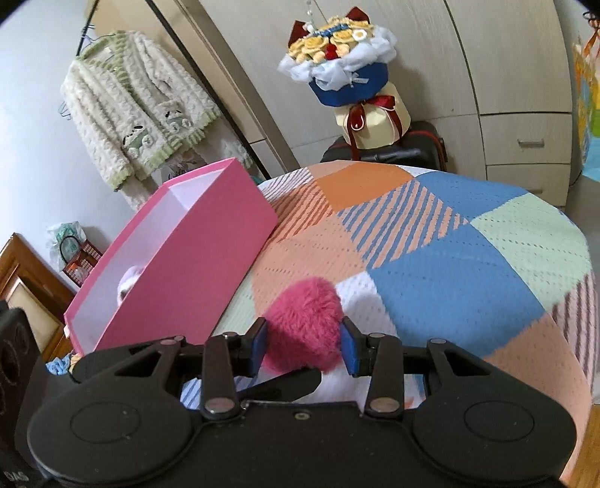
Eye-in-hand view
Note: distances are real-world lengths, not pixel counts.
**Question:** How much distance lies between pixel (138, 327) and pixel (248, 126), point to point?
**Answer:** 1145 millimeters

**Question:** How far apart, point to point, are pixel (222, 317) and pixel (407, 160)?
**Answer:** 587 millimeters

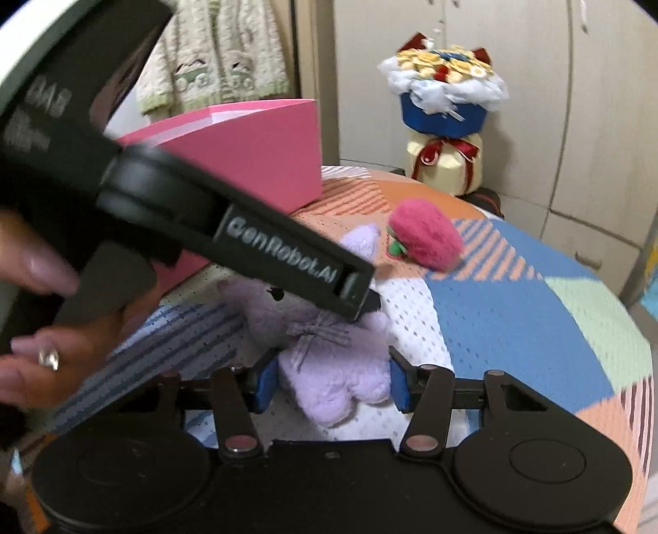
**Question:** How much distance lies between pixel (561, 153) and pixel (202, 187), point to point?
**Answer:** 892 millimeters

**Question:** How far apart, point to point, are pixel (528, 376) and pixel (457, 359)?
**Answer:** 47 millimeters

